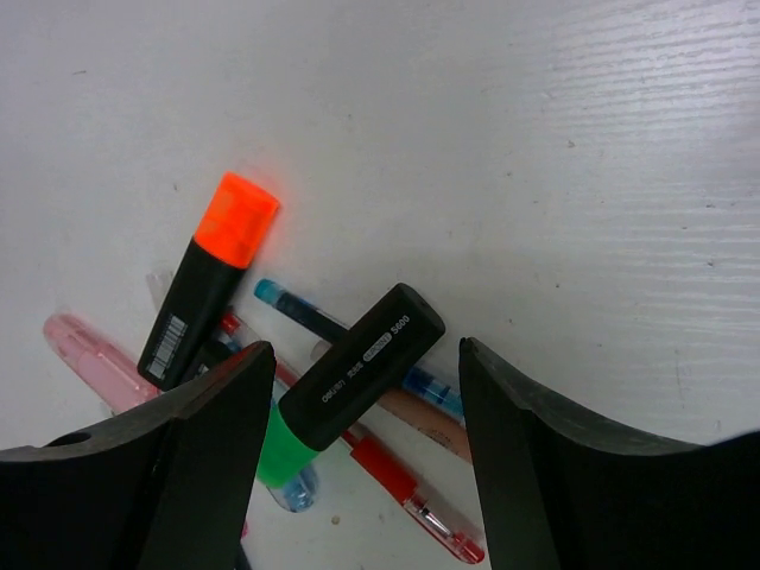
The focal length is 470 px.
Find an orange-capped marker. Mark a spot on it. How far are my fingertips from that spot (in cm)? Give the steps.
Where the fingertips would meet: pixel (365, 349), depth: about 14.9 cm
Orange-capped marker: pixel (239, 216), depth: about 19.1 cm
Forward = object depth - fingertip depth = 19.1 - 14.9 = 4.2 cm
Right of the fingertips: about -5.3 cm
Down from the fingertips: about -4.8 cm
Total distance = sqrt(forward^2 + right^2 + down^2) = sqrt(4.2^2 + (-5.3)^2 + (-4.8)^2) = 8.3 cm
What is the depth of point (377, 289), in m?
0.188
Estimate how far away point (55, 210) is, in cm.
25.7
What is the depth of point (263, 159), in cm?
19.9
